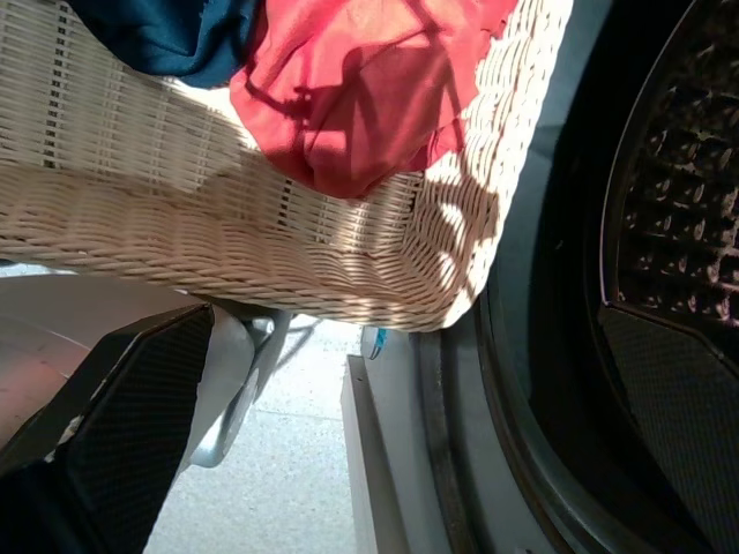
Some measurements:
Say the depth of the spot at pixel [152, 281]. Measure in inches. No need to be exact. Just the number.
8
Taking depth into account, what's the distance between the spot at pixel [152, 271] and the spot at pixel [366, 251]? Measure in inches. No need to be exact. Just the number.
5
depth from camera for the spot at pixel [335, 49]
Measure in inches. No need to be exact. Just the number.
9
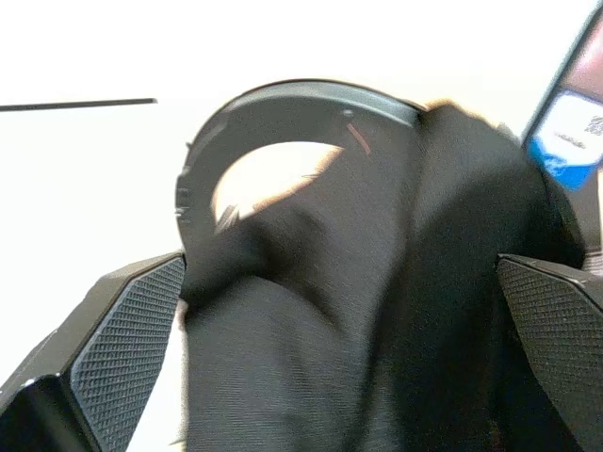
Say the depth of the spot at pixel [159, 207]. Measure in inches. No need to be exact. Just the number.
42
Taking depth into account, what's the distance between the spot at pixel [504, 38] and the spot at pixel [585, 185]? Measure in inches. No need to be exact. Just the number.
6
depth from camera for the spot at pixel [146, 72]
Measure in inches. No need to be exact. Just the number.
57
